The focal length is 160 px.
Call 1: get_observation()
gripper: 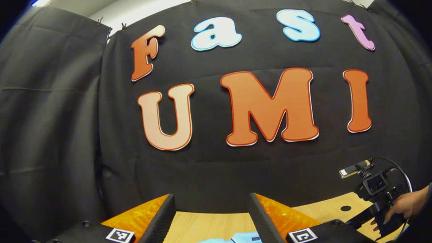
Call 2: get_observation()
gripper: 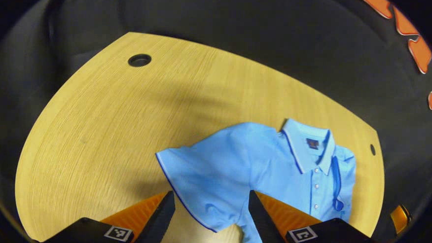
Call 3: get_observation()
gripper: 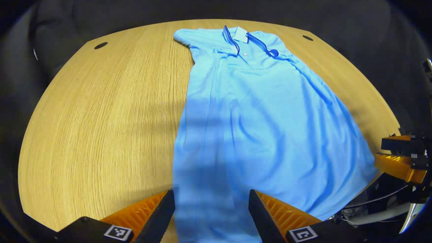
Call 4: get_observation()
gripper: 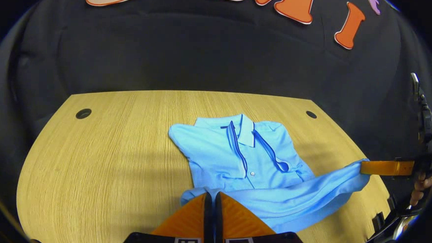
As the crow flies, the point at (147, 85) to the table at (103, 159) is 343 mm.
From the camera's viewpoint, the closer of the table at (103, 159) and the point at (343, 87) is the table at (103, 159).
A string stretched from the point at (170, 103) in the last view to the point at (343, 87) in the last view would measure 859 mm.
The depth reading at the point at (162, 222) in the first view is 98 mm.
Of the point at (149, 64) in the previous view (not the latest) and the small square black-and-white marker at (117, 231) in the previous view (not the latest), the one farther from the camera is the point at (149, 64) in the previous view (not the latest).
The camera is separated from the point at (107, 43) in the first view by 860 mm.
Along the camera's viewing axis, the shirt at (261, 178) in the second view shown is 229 mm out.
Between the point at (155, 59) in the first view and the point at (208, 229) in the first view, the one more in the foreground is the point at (208, 229) in the first view.
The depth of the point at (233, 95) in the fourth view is 596 mm.
